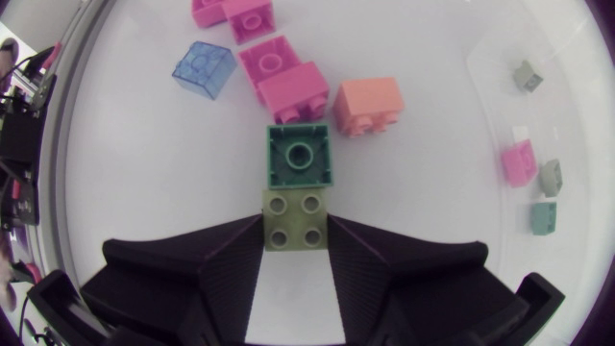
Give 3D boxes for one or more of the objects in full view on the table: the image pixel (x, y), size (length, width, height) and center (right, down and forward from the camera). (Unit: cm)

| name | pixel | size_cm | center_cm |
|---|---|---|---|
| transparent blue toy brick | [205, 68] | [3.6, 3.3, 1.8] | [-6.8, -6.7, 12.3] |

